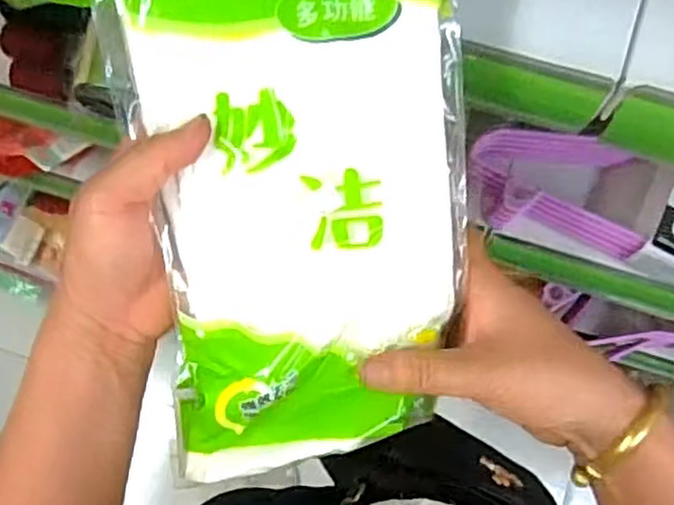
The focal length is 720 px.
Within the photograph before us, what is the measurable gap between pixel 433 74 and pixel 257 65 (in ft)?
0.259

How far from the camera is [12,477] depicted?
30.6 centimetres

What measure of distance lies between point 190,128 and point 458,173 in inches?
4.95

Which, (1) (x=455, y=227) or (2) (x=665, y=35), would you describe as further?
(2) (x=665, y=35)

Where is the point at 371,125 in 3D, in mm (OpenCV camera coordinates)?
(14, -54, 333)

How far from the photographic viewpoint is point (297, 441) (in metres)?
0.340

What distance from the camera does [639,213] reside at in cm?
69.8

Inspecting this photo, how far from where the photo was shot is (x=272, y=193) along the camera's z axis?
1.100ft

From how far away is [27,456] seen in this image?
31.0 cm

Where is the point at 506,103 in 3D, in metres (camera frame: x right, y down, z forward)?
(0.099, -0.086, 0.452)

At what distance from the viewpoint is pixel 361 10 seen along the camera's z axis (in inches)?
13.14

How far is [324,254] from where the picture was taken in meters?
0.339

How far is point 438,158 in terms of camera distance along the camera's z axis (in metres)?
0.345

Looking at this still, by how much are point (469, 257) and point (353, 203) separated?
6.9 centimetres

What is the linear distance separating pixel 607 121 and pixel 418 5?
0.552 ft

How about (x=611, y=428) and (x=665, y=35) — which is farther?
(x=665, y=35)

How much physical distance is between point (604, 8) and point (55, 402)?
37.1 centimetres

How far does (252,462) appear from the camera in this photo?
1.097 ft

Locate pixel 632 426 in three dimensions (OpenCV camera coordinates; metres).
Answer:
(0.128, 0.078, 0.320)

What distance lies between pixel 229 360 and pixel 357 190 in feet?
0.314
